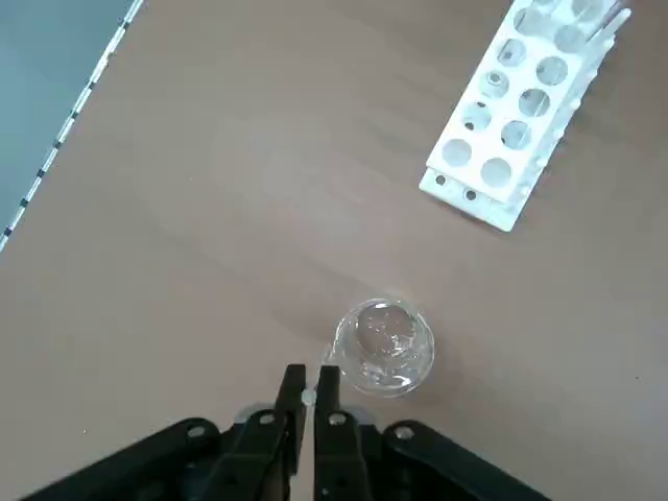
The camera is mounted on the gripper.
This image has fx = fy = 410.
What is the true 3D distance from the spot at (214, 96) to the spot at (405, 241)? approx. 26.3cm
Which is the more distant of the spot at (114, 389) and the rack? the spot at (114, 389)
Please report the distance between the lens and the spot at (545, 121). approx. 30.7cm
